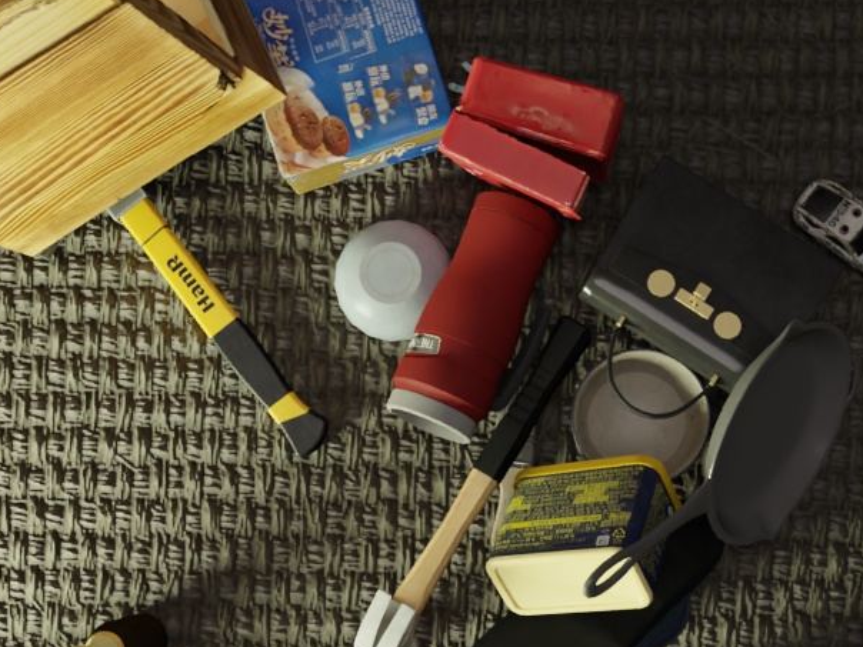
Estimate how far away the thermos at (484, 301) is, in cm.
110.5
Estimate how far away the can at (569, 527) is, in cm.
106.0
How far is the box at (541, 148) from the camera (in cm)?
106.2
